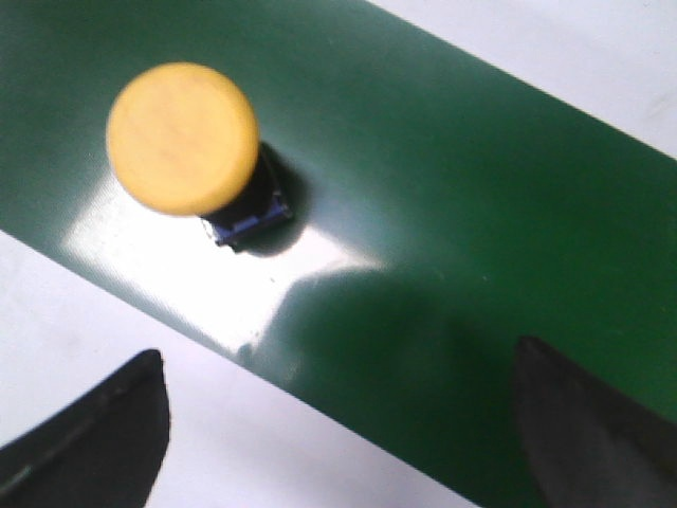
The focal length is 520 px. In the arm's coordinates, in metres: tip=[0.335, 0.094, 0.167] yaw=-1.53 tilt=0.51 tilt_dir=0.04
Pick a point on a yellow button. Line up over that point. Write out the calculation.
Yellow button: at (182, 132)
Going straight down, the gripper lands at: (347, 358)
Error right in the image ≈ -0.037 m
Error up in the image ≈ 0.058 m
Image right, in the arm's axes = (cos(yaw), sin(yaw)) = (cos(-1.53), sin(-1.53)) = (0.041, -0.999)
Image up, in the arm's axes = (-sin(yaw), cos(yaw)) = (0.999, 0.041)
Move = error right · image right + error up · image up = -0.037 · (0.041, -0.999) + 0.058 · (0.999, 0.041) = (0.056, 0.039) m
Target = tip + move = (0.335, 0.094) + (0.056, 0.039) = (0.391, 0.133) m
Distance to move = √(0.056² + 0.039²) = 0.068 m
Lined up already (within 0.02 m)? 0.068 ≥ 0.02, so no
